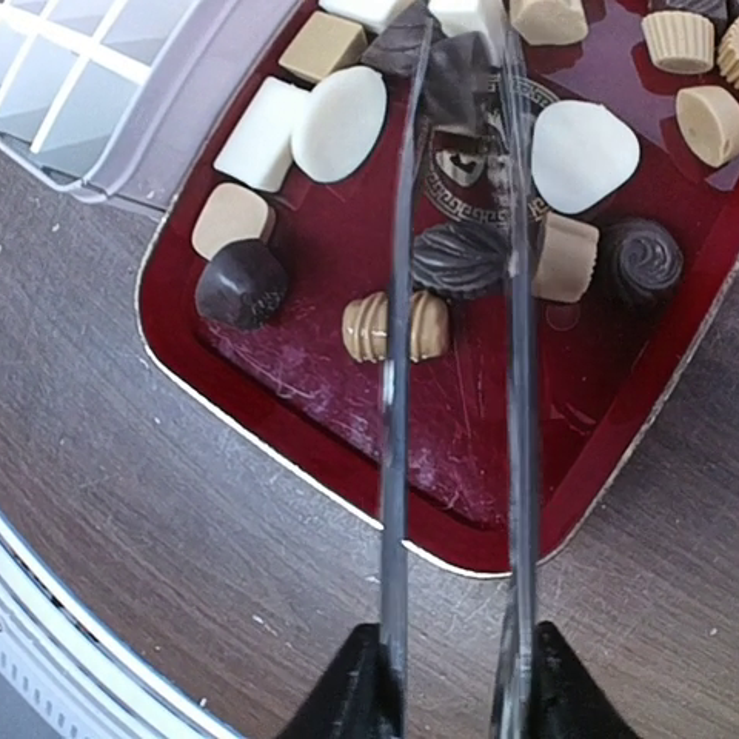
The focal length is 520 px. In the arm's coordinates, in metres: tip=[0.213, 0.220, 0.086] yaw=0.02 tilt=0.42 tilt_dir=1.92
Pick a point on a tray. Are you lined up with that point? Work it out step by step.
Tray: at (316, 402)
Spot straight below the gripper: (485, 533)
Offset right in the picture ≈ -0.056 m
Offset up in the picture ≈ 0.042 m
Picture right, in the arm's axes = (cos(yaw), sin(yaw)) = (cos(0.02), sin(0.02)) = (1.000, 0.020)
Picture up, in the arm's axes = (-sin(yaw), cos(yaw)) = (-0.020, 1.000)
Move = offset right × picture right + offset up × picture up = -0.056 × (1.000, 0.020) + 0.042 × (-0.020, 1.000) = (-0.057, 0.041) m
Target = tip + move = (0.213, 0.220) + (-0.057, 0.041) = (0.156, 0.261) m
Length of the move = √((-0.057)² + 0.041²) = 0.070 m
Lined up (within 0.02 m)? 0.070 ≥ 0.02, so no
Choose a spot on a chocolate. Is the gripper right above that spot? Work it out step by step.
Chocolate: at (582, 156)
Spot straight below the gripper: (485, 533)
Offset right in the picture ≈ 0.031 m
Offset up in the picture ≈ 0.112 m
Picture right, in the arm's axes = (cos(yaw), sin(yaw)) = (cos(0.02), sin(0.02)) = (1.000, 0.020)
Picture up, in the arm's axes = (-sin(yaw), cos(yaw)) = (-0.020, 1.000)
Move = offset right × picture right + offset up × picture up = 0.031 × (1.000, 0.020) + 0.112 × (-0.020, 1.000) = (0.029, 0.113) m
Target = tip + move = (0.213, 0.220) + (0.029, 0.113) = (0.242, 0.333) m
Length of the move = √(0.029² + 0.113²) = 0.117 m
Lined up (within 0.02 m)? 0.117 ≥ 0.02, so no
